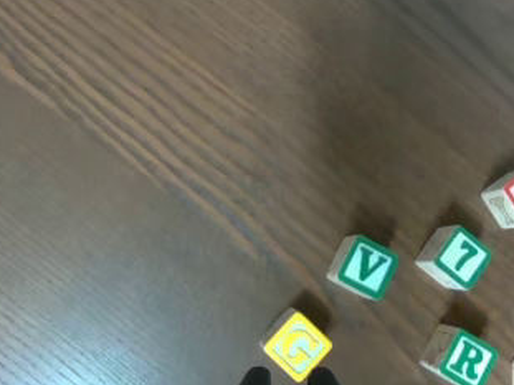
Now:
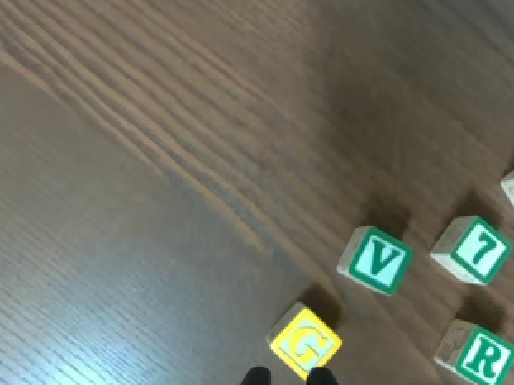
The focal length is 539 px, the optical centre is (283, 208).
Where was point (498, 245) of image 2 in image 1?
[479, 253]
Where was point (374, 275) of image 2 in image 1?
[362, 281]
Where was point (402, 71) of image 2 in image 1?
[387, 90]
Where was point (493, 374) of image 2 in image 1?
[475, 375]
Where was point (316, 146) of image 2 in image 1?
[307, 160]
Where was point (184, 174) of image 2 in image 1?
[182, 186]
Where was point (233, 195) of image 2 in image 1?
[229, 206]
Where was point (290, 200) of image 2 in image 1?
[282, 211]
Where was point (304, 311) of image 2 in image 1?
[296, 315]
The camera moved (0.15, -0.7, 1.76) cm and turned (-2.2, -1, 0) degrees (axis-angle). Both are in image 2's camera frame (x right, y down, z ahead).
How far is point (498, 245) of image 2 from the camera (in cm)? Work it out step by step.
Match in image 1: (479, 253)
Lens distortion: small
Without the rotation = (479, 253) rotated by (2.2, 1, 0) degrees = (489, 232)
Parallax in y = 232 - 245 = -13 px
Pixels from centre = 232 - 208 = 24 px
Depth = (focal length * move down - pixels from centre * move ahead) / parallax = (539 * (-0.7) - 24 * 1.76) / (-13) = (-377.3 - 42.24) / (-13) = -419.54 / (-13) = 32.3 cm
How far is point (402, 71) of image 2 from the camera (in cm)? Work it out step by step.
Match in image 1: (387, 90)
Lens distortion: small
Without the rotation = (387, 90) rotated by (2.2, 1, 0) degrees = (398, 68)
Parallax in x = 398 - 402 = -4 px, too small to triangulate
Depth by eye ≈ 34.3 cm
